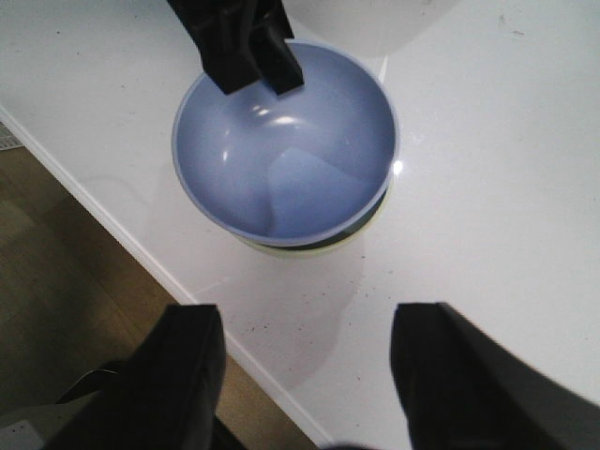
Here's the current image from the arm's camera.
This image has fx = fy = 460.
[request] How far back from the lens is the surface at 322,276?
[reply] about 35 centimetres
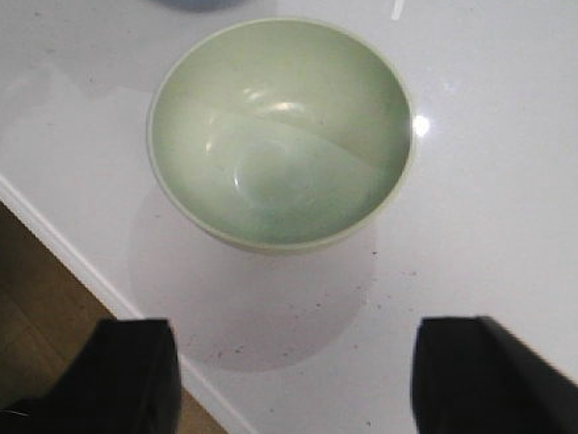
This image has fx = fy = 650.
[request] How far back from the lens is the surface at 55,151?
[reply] about 38 centimetres
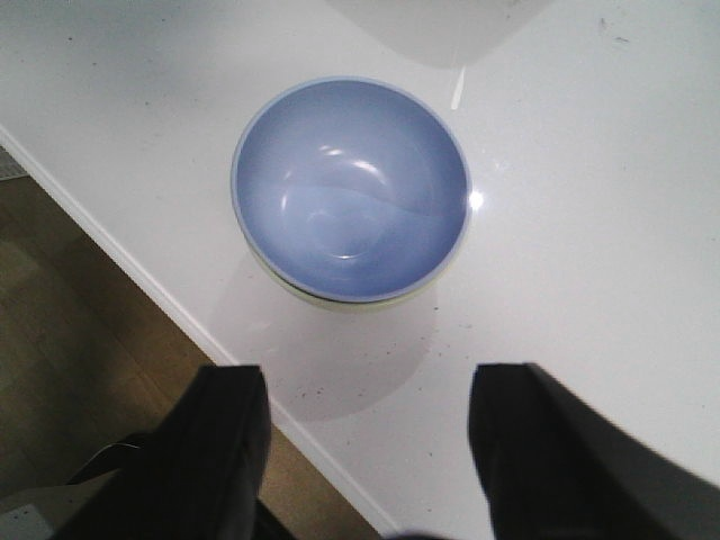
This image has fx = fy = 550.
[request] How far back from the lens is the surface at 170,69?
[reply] about 44 centimetres
